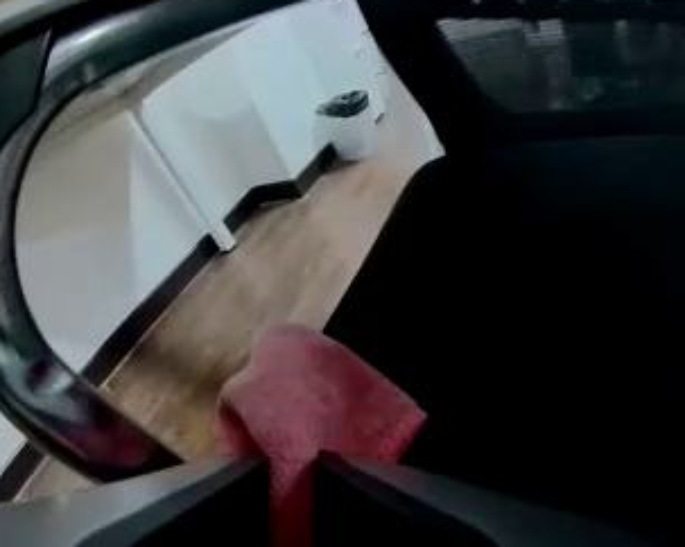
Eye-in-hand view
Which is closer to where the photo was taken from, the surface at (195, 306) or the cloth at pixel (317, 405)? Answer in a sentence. For the surface at (195, 306) versus the cloth at pixel (317, 405), closer to the camera is the cloth at pixel (317, 405).
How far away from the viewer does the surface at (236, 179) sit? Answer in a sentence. The camera is separated from the surface at (236, 179) by 1503 mm.
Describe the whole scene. A gripper holds a pinkish-red cloth in front of a large, very dark surface, with a glossy black curved bar looping around the left side. Behind it, the view is tilted, showing a brown floor and pale walls with dark skirting. A white bin with a black liner stands by the wall.
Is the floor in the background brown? Yes, it is brown.
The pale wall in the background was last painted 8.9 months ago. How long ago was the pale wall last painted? 8.9 months ago
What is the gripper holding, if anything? A pinkish-red cloth
